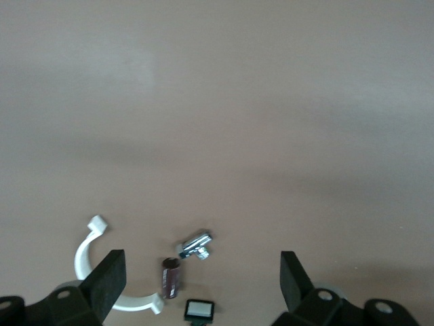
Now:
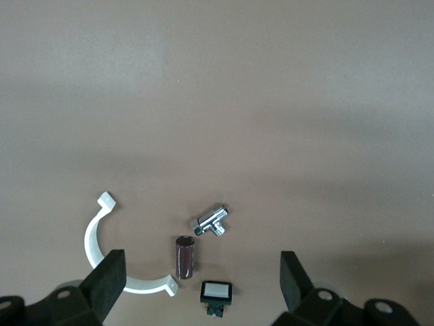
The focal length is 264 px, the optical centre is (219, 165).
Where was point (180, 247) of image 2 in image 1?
[165, 269]
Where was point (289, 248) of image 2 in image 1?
[269, 271]
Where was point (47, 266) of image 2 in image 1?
[37, 284]
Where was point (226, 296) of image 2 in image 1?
[209, 315]
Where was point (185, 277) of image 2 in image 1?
[170, 297]
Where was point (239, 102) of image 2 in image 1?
[222, 137]
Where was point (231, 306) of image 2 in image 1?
[213, 324]
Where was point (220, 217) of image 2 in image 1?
[203, 243]
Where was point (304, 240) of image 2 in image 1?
hidden
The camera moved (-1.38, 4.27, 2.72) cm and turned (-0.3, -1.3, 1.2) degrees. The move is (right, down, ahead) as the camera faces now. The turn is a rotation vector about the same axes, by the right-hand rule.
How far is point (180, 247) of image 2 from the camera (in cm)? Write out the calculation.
Match in image 1: (165, 269)
Lens distortion: small
Corrected for the turn = (165, 269) rotated by (0.3, 1.3, -1.2) degrees = (173, 268)
Parallax in y = 268 - 247 = 21 px
Pixels from centre = 268 - 165 = 103 px
Depth = (focal length × move down - pixels from centre × move ahead) / parallax = (264 × 4.27 - 103 × 2.72) / 21 = (1127.28 - 280.16) / 21 = 847.12 / 21 = 40.3 cm
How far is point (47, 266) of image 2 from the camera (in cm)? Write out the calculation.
Match in image 1: (37, 284)
Lens distortion: small
Corrected for the turn = (37, 284) rotated by (0.3, 1.3, -1.2) degrees = (49, 284)
Parallax in y = 284 - 266 = 18 px
Pixels from centre = 284 - 165 = 119 px
Depth = (focal length × move down - pixels from centre × move ahead) / parallax = (264 × 4.27 - 119 × 2.72) / 18 = (1127.28 - 323.68) / 18 = 803.6 / 18 = 44.6 cm
